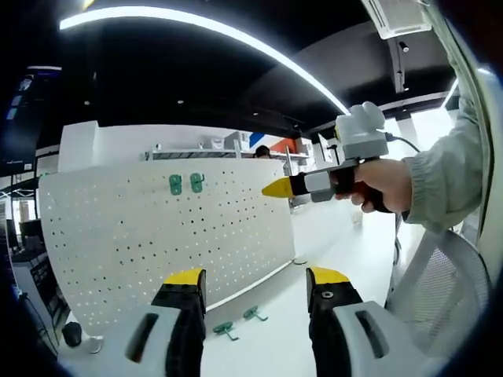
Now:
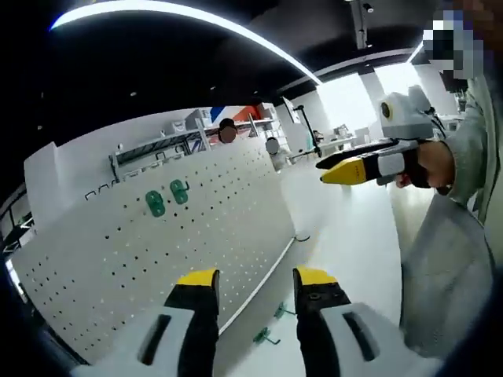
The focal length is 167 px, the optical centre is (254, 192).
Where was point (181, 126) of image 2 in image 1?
[220, 143]
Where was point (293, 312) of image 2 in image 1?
[265, 318]
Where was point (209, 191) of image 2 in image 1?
[221, 190]
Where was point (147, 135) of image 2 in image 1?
[186, 144]
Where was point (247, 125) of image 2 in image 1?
[283, 157]
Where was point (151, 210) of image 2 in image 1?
[170, 188]
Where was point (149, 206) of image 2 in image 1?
[170, 184]
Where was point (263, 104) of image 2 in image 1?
[302, 140]
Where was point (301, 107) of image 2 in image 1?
[334, 147]
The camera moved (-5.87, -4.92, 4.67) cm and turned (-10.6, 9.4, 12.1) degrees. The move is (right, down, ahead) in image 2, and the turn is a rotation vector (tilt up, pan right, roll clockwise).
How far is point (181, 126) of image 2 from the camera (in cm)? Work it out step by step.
Match in image 1: (220, 143)
Lens distortion: too large to triangulate
Depth by eye ≈ 244.8 cm
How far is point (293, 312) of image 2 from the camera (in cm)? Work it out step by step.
Match in image 1: (265, 318)
Lens distortion: too large to triangulate
Depth by eye ≈ 27.7 cm
